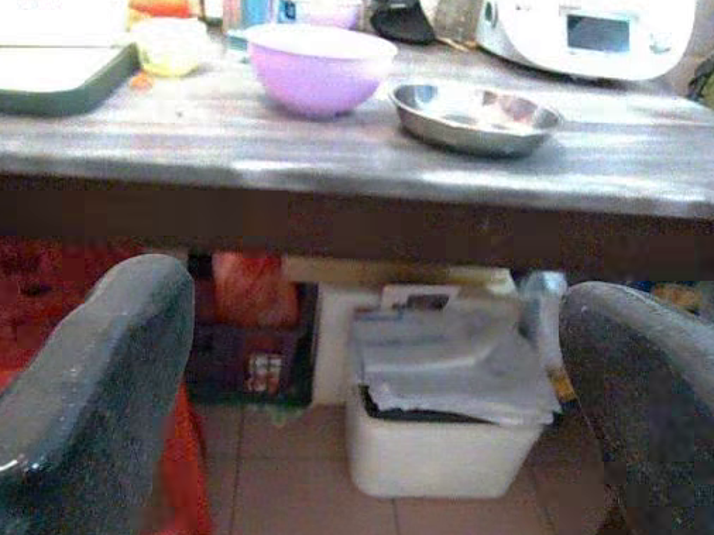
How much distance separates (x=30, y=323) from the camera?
24.69 inches

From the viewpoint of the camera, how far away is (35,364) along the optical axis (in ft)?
0.21

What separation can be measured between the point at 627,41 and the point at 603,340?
84.8cm

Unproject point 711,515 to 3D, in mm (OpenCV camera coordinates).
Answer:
(40, 28, 67)

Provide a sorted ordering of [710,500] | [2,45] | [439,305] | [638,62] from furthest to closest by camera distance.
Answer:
1. [439,305]
2. [638,62]
3. [2,45]
4. [710,500]

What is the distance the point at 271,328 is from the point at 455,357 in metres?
0.36

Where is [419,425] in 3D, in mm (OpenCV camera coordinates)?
(101, 254, 932)

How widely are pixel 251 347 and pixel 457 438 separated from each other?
0.43m

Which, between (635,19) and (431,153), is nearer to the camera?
(431,153)

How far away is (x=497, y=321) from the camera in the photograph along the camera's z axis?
3.472ft

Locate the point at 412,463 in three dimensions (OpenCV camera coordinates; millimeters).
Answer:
(95, 338, 996)

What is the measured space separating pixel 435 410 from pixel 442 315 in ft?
0.64

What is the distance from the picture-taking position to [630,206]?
0.45m

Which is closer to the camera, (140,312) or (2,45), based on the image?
(140,312)

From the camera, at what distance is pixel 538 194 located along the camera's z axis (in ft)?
1.45

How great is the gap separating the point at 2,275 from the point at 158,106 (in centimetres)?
35.2

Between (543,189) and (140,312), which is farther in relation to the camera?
(543,189)

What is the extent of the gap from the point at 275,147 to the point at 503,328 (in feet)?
2.31

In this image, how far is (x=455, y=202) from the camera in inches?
17.06

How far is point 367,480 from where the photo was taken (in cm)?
102.0

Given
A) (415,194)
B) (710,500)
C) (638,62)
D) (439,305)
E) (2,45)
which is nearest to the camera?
(710,500)

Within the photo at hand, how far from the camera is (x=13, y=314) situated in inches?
25.14

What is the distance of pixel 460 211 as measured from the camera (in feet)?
1.44
